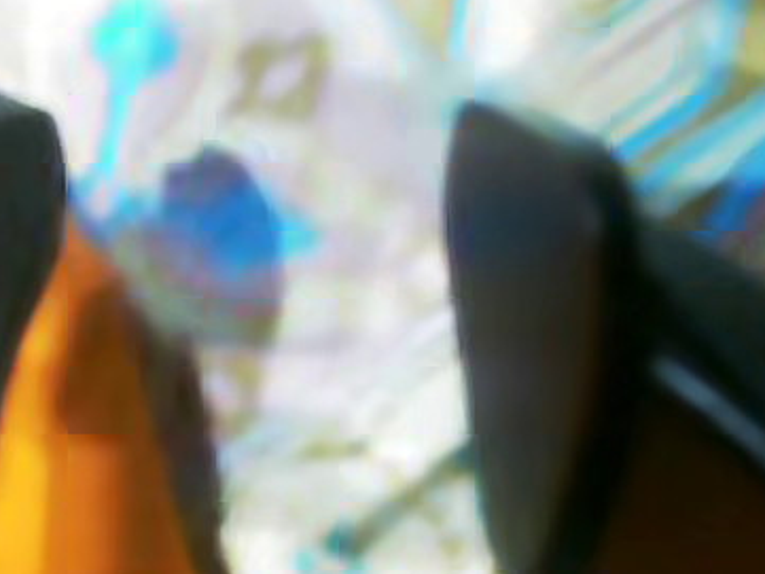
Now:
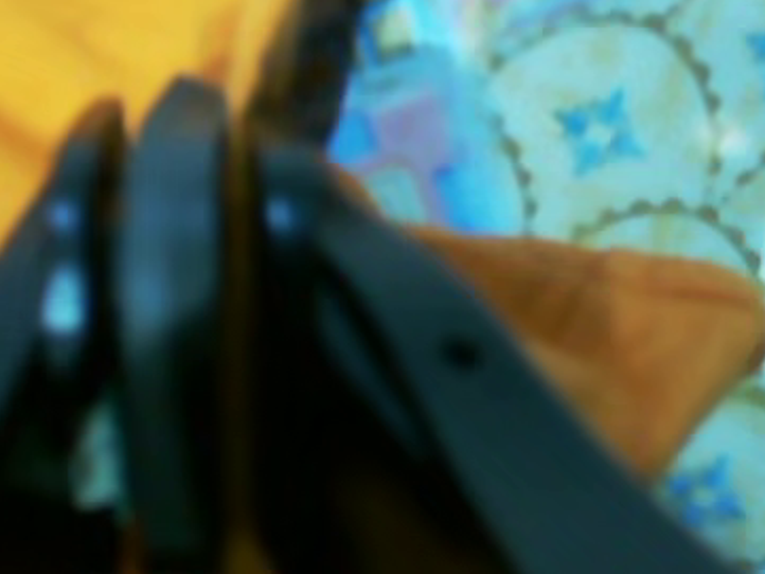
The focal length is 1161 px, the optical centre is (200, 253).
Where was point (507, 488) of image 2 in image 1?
on the gripper
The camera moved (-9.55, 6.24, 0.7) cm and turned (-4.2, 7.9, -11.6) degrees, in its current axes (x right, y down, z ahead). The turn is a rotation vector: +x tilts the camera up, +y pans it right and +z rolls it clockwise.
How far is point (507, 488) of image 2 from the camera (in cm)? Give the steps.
Match in image 1: it moves with the camera, so can't triangulate
Depth ~ 7.0 cm
